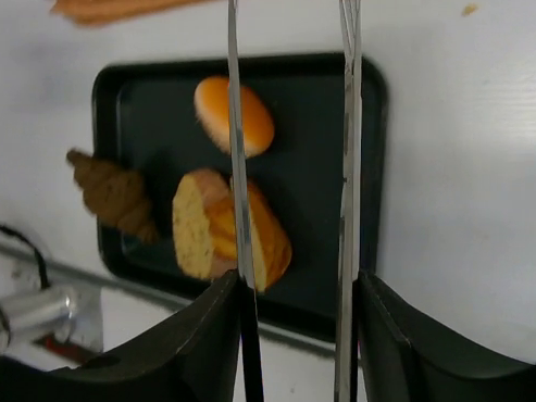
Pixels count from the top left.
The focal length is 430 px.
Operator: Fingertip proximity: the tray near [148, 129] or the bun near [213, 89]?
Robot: The bun
